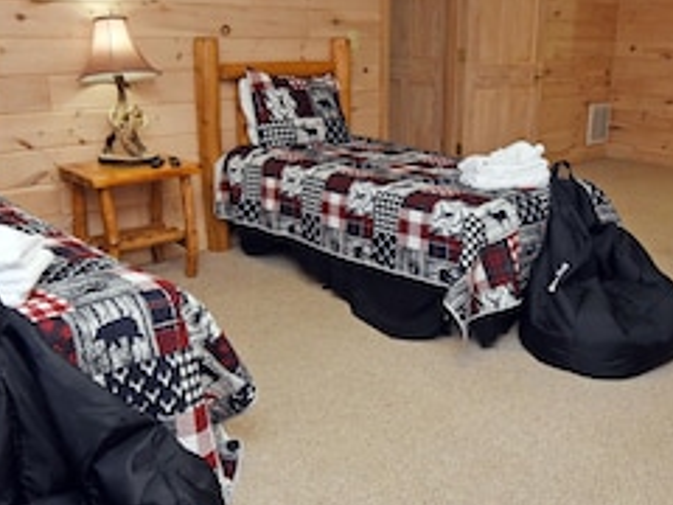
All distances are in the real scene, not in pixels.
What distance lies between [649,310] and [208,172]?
2.35 m

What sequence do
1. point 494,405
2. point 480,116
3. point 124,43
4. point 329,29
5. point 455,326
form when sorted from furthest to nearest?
point 480,116, point 329,29, point 124,43, point 455,326, point 494,405

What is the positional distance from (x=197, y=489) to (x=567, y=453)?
1118 millimetres

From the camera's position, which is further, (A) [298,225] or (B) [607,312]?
(A) [298,225]

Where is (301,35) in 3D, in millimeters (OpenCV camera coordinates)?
(-175, -1244, 4300)

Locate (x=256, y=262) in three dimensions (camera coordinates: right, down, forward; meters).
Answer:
(-0.38, 0.05, 3.84)

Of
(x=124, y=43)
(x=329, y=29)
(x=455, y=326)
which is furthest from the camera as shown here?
(x=329, y=29)

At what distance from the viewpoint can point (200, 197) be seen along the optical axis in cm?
408

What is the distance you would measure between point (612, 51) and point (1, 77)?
5157 millimetres

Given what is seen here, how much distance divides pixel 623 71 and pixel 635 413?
5.01 meters

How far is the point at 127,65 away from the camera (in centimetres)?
340

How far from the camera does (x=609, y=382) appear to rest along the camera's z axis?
2.47 meters

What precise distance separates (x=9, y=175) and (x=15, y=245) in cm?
181

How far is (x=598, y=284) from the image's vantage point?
2649 mm

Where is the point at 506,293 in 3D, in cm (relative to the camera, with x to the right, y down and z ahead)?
(63, 15, 264)

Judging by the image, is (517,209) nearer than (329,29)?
Yes

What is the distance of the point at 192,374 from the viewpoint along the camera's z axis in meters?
1.84

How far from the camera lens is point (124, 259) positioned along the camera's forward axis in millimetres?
3876

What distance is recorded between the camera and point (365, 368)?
2.64 m

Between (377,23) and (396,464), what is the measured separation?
3256 millimetres

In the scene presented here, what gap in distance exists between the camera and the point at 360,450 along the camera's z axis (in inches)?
83.8

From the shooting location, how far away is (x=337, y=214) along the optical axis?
310 centimetres

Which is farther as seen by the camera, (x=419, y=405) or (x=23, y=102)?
(x=23, y=102)
